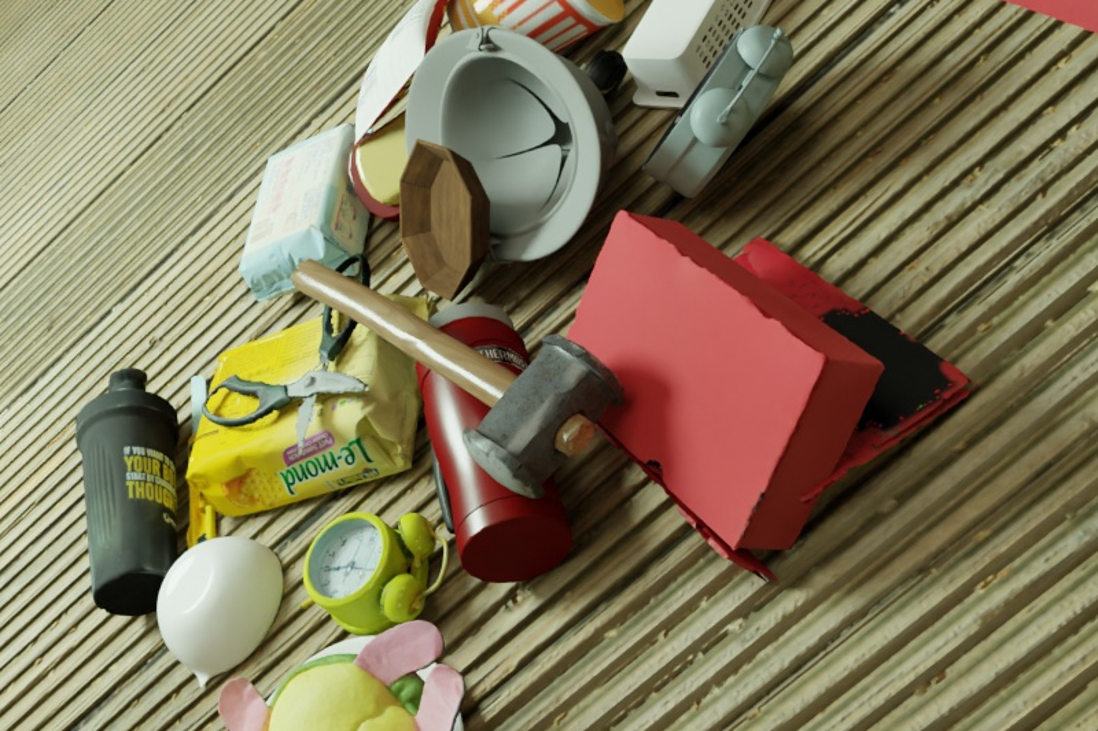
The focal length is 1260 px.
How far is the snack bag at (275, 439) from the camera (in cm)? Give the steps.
Opposite edges: (200, 415), (420, 415)
Actual size across the line of sight ≈ 18.5 cm
Apparent size = 420 - 200 = 220 px
Depth = focal length · actual size / apparent size = 1260 · 18.5 / 220 = 106.0 cm
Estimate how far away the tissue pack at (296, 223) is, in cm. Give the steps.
Opposite edges: (350, 125), (257, 300)
Actual size across the line of sight ≈ 19.2 cm
Apparent size = √((350 - 257)² + (300 - 125)²) = 198 px
Depth = focal length · actual size / apparent size = 1260 · 19.2 / 198 = 122.2 cm
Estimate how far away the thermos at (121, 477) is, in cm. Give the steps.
Opposite edges: (129, 367), (129, 617)
Actual size across the line of sight ≈ 22.5 cm
Apparent size = 617 - 367 = 250 px
Depth = focal length · actual size / apparent size = 1260 · 22.5 / 250 = 113.4 cm
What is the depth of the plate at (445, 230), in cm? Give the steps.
Opposite edges: (444, 146), (444, 299)
Actual size across the line of sight ≈ 12.4 cm
Apparent size = 299 - 146 = 153 px
Depth = focal length · actual size / apparent size = 1260 · 12.4 / 153 = 102.1 cm
